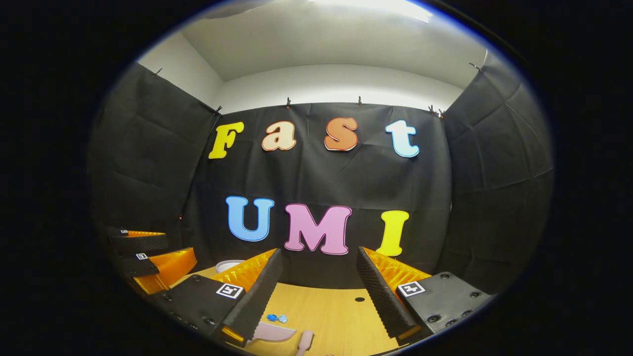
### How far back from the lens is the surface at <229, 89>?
221.3 centimetres

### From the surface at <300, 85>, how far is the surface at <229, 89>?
150.7 centimetres

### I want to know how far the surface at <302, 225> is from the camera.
81.2 centimetres

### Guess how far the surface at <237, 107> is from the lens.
200.6 centimetres

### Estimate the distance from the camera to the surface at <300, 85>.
204.8 centimetres

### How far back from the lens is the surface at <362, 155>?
90.5 centimetres

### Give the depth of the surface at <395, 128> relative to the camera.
95.1 centimetres

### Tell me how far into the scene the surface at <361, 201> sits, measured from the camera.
83.4 centimetres

